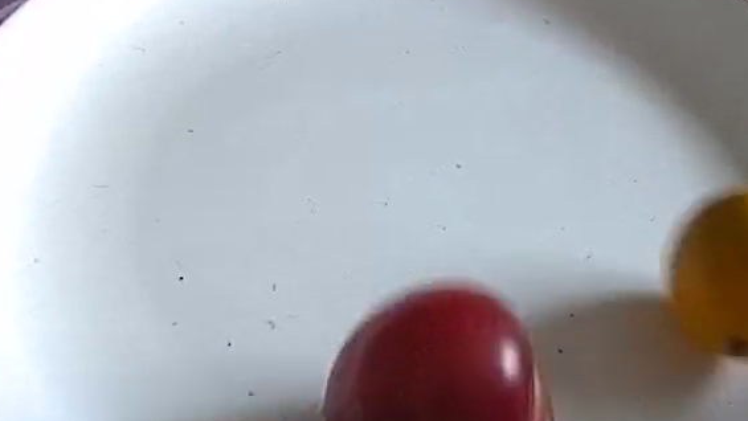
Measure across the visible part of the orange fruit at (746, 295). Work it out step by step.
Real size ≈ 3.9 cm
Opposite edges: (746, 188), (746, 358)
Size in pixels = 358 - 188 = 170 px
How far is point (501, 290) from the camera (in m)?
0.192
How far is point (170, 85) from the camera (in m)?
0.220
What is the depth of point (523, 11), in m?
0.270
